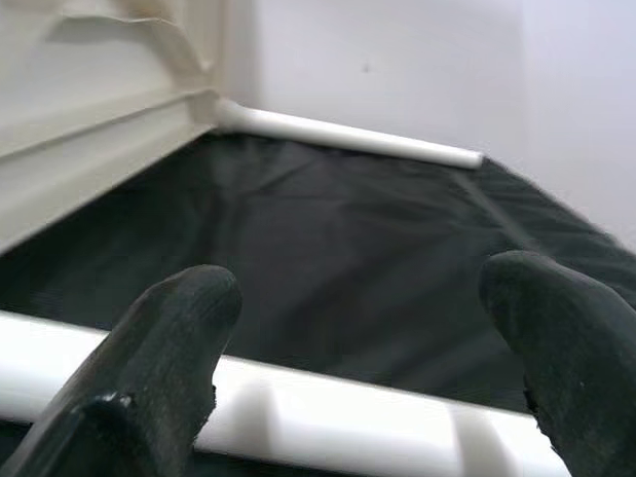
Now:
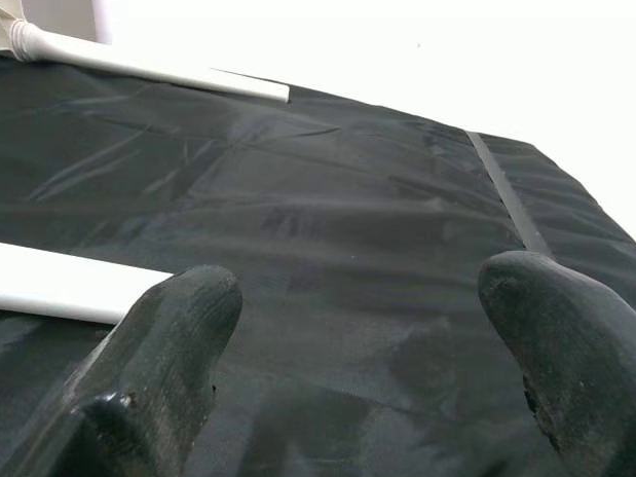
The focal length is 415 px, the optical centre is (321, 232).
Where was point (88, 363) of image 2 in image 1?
on the gripper
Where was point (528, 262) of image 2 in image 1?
on the gripper
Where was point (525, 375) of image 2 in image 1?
on the gripper
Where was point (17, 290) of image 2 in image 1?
hidden
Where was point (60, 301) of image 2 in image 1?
hidden
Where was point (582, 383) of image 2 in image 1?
on the gripper
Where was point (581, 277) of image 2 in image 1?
on the gripper
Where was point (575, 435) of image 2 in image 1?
on the gripper
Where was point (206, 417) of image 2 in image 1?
on the gripper
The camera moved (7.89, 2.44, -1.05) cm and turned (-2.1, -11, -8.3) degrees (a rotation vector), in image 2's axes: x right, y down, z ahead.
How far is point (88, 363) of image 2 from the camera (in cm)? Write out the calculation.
Same point in image 1: it moves with the camera, so can't triangulate
Estimated depth ~ 6.2 cm
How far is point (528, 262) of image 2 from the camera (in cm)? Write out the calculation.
Same point in image 1: it moves with the camera, so can't triangulate
Estimated depth ~ 8.3 cm
